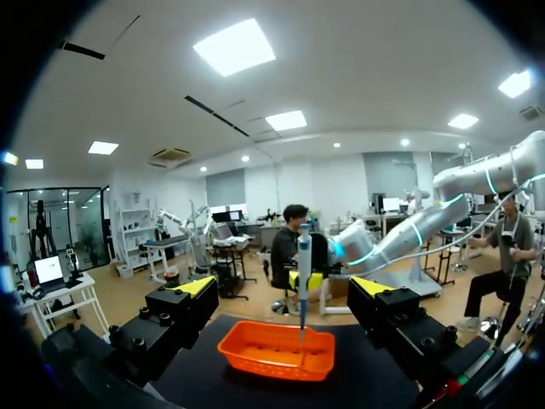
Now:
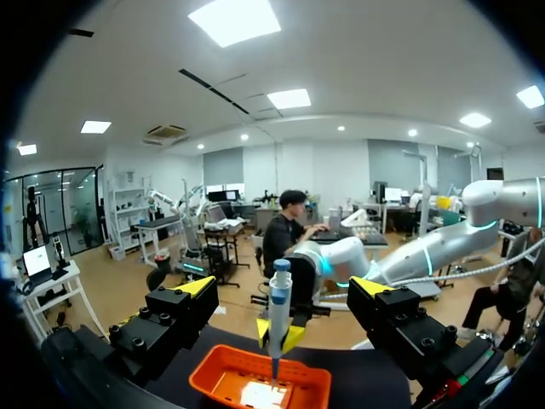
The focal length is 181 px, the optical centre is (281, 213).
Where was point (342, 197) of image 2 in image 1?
[342, 211]
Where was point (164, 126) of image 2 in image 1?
[169, 149]
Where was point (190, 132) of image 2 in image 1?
[193, 155]
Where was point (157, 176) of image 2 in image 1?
[163, 198]
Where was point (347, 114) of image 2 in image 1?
[341, 131]
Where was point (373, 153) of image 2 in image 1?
[369, 166]
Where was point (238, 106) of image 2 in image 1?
[239, 129]
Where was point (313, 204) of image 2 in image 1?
[315, 219]
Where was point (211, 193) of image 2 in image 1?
[215, 214]
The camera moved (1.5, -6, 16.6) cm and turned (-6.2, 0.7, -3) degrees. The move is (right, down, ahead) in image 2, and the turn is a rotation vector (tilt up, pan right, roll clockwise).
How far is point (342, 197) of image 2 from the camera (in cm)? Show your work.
In image 1: (342, 211)
Lens distortion: small
Without the rotation = (342, 211) rotated by (6.2, -0.7, 3) degrees = (340, 195)
Parallax in x = 340 - 342 = -2 px, too small to triangulate
Depth by eye ~ 481.4 cm
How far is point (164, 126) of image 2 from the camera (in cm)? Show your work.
In image 1: (169, 149)
Lens distortion: too large to triangulate
Depth by eye ~ 271.2 cm
